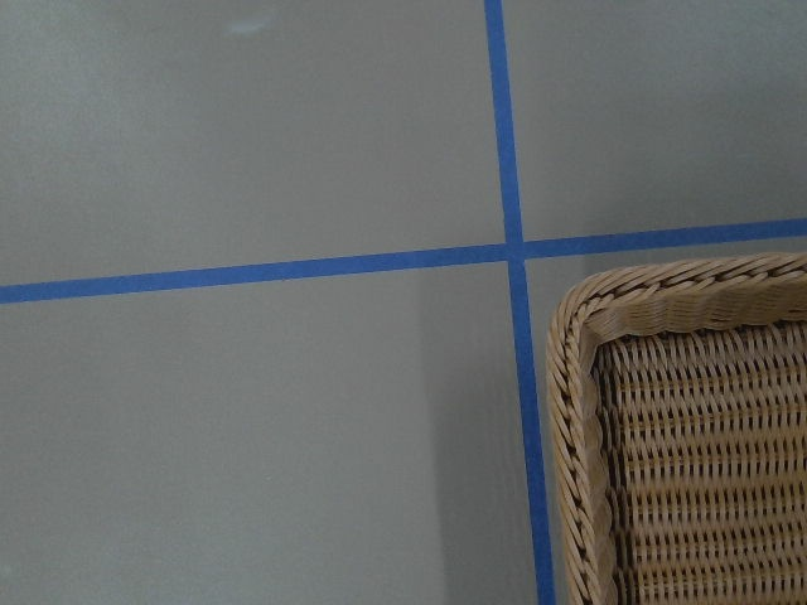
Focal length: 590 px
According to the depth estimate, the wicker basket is 12 inches from the camera.
